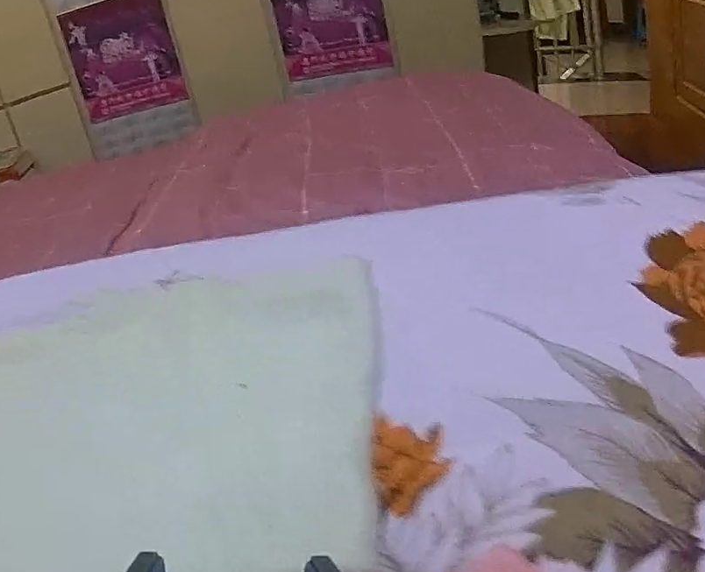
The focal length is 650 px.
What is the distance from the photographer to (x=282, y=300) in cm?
28.3

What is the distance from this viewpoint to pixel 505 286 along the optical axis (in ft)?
0.96

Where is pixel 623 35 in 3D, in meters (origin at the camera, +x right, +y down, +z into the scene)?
(2.438, -2.290, 5.157)

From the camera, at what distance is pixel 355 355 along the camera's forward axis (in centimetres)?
24.9

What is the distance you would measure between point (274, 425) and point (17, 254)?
1.32m

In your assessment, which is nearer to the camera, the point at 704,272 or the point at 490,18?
the point at 704,272

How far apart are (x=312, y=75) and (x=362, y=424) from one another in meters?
2.33

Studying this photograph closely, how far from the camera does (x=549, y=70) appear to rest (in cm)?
406.7

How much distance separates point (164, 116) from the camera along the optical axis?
2.38m

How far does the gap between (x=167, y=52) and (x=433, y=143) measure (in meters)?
1.35

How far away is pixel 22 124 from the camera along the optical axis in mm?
2284

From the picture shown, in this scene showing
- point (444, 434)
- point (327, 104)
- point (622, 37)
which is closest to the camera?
point (444, 434)

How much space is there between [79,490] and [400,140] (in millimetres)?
1262

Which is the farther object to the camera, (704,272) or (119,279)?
(119,279)

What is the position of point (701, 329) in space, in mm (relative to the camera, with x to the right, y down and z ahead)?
(147, 11, 246)

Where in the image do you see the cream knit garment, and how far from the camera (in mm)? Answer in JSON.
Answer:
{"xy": [40, 452], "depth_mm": 224}

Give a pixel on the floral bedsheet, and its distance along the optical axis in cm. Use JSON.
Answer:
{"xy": [645, 522], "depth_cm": 17.2}

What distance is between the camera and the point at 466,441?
0.21 meters

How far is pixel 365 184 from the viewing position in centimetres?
118.5
